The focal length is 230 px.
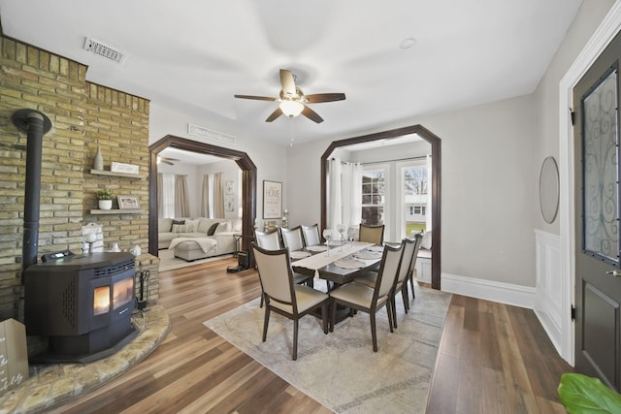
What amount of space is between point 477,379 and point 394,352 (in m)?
0.59

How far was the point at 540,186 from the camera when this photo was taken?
8.48 ft

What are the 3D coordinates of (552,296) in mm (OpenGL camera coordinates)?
(2361, -871, -2287)

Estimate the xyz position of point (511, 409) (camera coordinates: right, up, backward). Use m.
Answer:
(1.25, -1.26, -1.45)

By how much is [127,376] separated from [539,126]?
182 inches

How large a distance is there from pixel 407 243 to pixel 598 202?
50.1 inches

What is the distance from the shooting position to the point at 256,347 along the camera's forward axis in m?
2.09

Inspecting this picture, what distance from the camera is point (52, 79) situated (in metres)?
2.21

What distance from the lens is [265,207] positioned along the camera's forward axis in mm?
4922

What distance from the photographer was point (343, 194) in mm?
5410

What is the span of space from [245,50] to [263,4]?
553 millimetres

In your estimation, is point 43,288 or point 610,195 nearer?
point 610,195

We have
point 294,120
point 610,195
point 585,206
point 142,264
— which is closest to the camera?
point 610,195

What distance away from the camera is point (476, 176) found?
10.5ft

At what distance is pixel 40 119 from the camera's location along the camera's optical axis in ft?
6.59

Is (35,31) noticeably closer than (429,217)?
Yes

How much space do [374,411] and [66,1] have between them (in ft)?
11.2

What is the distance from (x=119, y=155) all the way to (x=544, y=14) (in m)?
4.41

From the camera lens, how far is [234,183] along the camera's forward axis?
7.25 meters

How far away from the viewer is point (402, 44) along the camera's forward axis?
2016 millimetres

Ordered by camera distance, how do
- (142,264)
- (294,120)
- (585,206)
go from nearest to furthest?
(585,206)
(142,264)
(294,120)

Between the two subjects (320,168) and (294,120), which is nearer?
(294,120)

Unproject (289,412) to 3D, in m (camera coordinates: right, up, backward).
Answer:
(-0.13, -1.27, -1.45)
